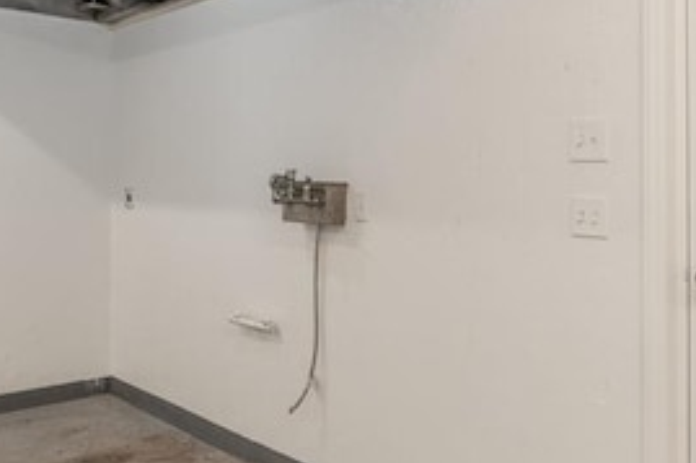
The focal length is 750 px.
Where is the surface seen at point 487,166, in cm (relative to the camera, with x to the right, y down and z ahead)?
(43, -20, 228)

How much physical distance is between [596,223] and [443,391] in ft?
2.63

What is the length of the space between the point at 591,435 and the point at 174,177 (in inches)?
97.7

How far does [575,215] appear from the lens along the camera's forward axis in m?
2.05

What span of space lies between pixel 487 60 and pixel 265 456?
76.5 inches

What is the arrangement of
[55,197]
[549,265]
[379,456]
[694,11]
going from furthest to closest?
[55,197]
[379,456]
[549,265]
[694,11]

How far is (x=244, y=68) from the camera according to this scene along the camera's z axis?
129 inches

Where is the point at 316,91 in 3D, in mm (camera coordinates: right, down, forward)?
(-117, -550, 2893)

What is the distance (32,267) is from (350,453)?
7.45 feet

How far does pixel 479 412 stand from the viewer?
2360 millimetres

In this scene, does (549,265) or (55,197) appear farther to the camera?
(55,197)

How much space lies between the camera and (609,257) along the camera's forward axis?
198 cm

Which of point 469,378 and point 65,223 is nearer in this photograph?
point 469,378

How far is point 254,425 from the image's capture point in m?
3.33

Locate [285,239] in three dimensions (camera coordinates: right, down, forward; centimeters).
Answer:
(-25, 2, 311)

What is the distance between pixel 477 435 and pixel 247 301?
1333 millimetres

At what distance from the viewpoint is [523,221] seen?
7.17 feet

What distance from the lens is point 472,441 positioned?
239 centimetres

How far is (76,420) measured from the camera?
3.99 metres

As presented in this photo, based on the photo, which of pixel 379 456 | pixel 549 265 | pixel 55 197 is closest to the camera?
pixel 549 265

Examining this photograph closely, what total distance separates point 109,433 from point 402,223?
2.05 metres

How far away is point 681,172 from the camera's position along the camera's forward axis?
1.85 metres

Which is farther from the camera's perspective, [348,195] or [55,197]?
[55,197]
